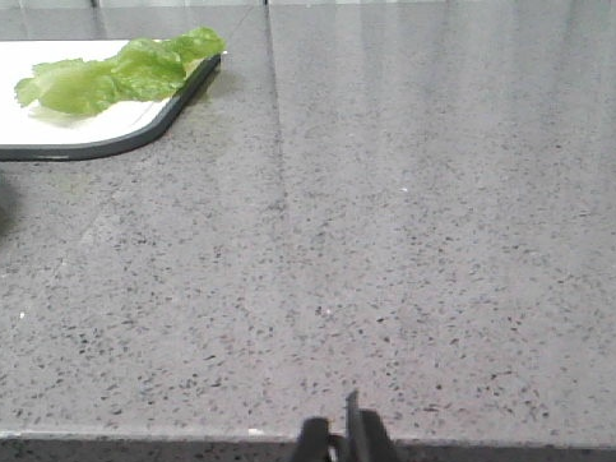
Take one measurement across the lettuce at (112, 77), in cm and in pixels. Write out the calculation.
True size: about 13.5 cm
Edges: (17, 99), (219, 53)
Size in pixels = sqrt((219 - 17)^2 + (99 - 53)^2) = 207 px
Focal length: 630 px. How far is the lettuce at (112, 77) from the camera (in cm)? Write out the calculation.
Depth = focal length * true size / size in pixels = 630 * 13.5 / 207 = 41.1 cm
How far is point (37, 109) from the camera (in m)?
0.415
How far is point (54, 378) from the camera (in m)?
0.209
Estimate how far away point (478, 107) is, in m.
0.414
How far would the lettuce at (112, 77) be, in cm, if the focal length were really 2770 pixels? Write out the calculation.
Depth = focal length * true size / size in pixels = 2770 * 13.5 / 207 = 180.7 cm
